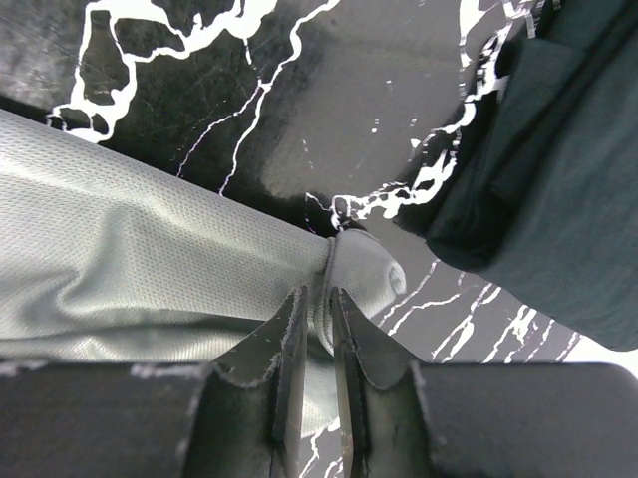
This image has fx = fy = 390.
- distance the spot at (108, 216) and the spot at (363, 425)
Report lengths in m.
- 0.115 metres
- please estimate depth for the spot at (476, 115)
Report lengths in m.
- 0.177 metres
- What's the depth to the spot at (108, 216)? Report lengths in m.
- 0.130 metres
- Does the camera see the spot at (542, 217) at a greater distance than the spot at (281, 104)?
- Yes
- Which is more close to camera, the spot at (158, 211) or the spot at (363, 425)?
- The spot at (363, 425)
